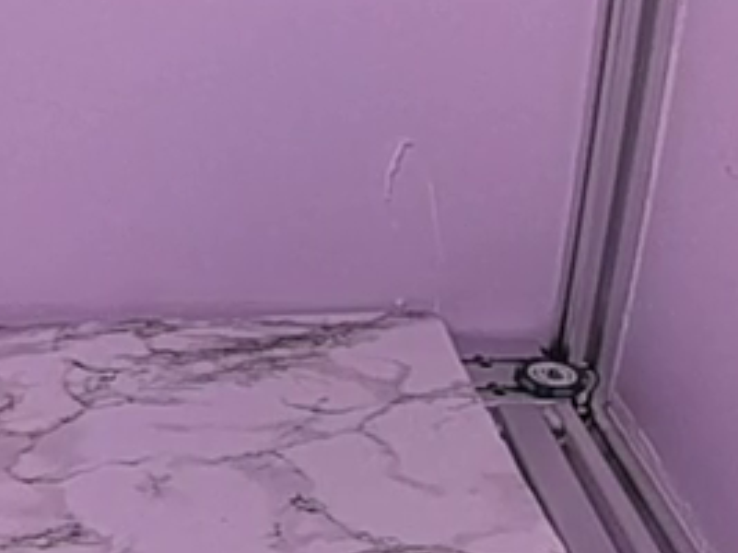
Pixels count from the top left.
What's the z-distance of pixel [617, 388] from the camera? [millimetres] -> ~495 millimetres
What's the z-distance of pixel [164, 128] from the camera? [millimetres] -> ~461 millimetres
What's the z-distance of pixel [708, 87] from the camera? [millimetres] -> ~407 millimetres
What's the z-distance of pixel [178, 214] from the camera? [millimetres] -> ~481 millimetres
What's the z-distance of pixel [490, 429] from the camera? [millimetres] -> ~411 millimetres
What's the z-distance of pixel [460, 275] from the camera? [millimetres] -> ~518 millimetres
